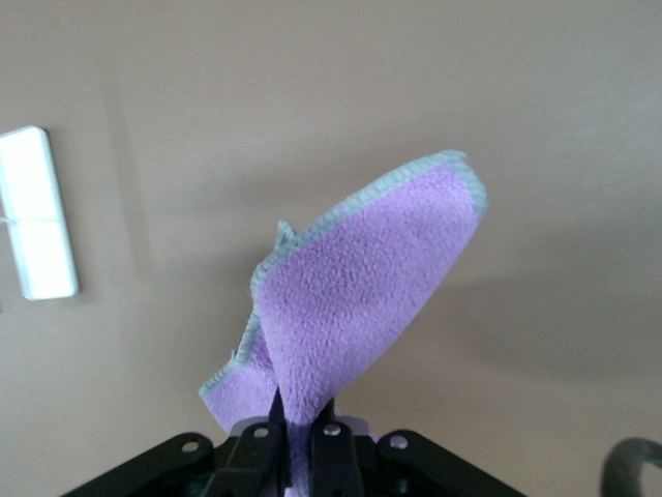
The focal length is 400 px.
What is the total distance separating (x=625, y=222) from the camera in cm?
33.5

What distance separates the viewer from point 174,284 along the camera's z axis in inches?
20.03

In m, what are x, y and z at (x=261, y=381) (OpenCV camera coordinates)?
(-0.030, 0.054, 0.163)

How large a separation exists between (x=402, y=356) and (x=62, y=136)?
1.761 feet

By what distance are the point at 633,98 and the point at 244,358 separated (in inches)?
14.30

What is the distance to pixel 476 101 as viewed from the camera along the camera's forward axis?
14.29 inches

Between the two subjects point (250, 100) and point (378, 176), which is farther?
point (250, 100)

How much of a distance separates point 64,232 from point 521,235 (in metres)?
0.586

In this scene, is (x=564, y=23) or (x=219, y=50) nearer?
(x=564, y=23)

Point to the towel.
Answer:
(352, 290)

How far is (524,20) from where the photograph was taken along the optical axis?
0.342 metres

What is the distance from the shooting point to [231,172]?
0.461m

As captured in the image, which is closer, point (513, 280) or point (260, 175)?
point (513, 280)

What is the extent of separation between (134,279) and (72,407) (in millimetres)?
258

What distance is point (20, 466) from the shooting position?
2.232 feet

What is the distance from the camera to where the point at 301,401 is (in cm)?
12.6

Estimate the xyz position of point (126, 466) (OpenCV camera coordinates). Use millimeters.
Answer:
(-53, 56, 102)

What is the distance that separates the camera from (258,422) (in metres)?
0.121
